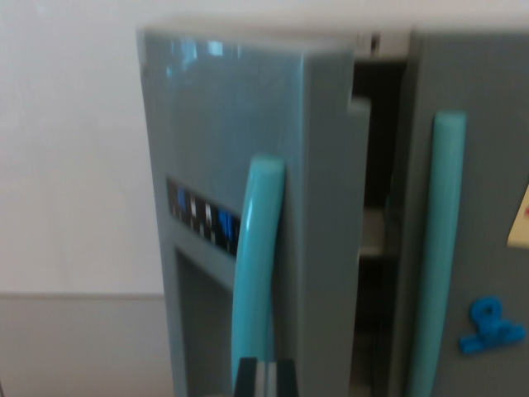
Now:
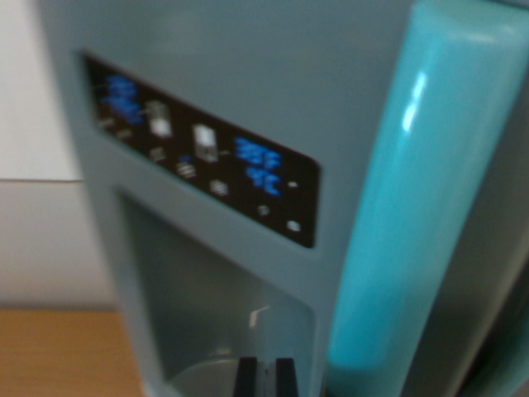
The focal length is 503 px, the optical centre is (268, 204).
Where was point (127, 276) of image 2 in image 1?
[176, 312]
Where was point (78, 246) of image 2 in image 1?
[111, 358]
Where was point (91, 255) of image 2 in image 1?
[120, 367]
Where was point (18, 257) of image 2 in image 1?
[60, 370]
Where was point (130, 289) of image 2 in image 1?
[176, 322]
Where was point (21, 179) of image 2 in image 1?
[77, 299]
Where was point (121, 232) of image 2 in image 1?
[177, 278]
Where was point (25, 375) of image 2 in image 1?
out of view
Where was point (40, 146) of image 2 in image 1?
[96, 272]
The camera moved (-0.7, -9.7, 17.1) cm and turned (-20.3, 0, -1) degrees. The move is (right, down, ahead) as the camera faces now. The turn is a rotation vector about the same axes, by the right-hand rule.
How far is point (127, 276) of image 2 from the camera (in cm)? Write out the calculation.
In image 1: (176, 312)
Lens distortion: small
With the camera's turn undone = (176, 312) rotated by (20.3, 0, 1) degrees = (177, 130)
Disparity in y = 130 - 276 = -146 px
Pixels from centre = 130 - 204 = -74 px
Depth = (focal length * move down - pixels from centre * move ahead) / disparity = (503 * (-9.7) - (-74) * 17.1) / (-146) = (-4879.1 - (-1265.4)) / (-146) = -3613.7 / (-146) = 24.8 cm
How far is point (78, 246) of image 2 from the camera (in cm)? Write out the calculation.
In image 1: (111, 358)
Lens distortion: small
With the camera's turn undone = (111, 358) rotated by (20.3, 0, 1) degrees = (116, 173)
Disparity in y = 173 - 246 = -73 px
Pixels from centre = 173 - 204 = -31 px
Depth = (focal length * move down - pixels from centre * move ahead) / disparity = (503 * (-9.7) - (-31) * 17.1) / (-73) = (-4879.1 - (-530.1)) / (-73) = -4349 / (-73) = 59.6 cm
